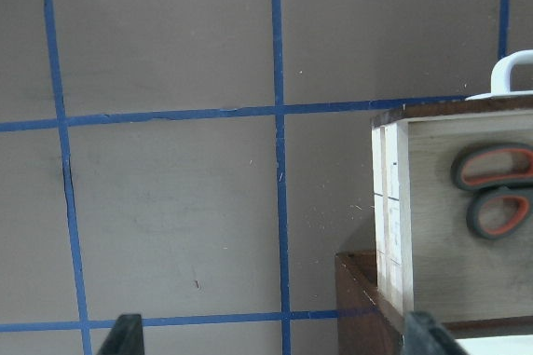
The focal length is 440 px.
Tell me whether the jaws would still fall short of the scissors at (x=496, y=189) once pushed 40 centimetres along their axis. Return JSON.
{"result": false}
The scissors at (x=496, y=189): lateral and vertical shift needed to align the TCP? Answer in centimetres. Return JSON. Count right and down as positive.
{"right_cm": 19.2, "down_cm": -1.5}
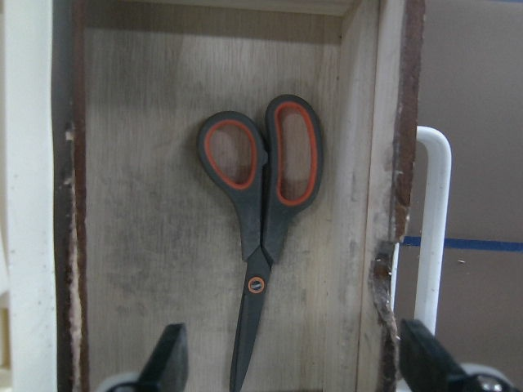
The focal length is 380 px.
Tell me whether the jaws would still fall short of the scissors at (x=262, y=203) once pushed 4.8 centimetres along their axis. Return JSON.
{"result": true}
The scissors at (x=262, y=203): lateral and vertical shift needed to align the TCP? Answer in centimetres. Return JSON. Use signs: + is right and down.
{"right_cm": -1.3, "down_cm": -4.6}
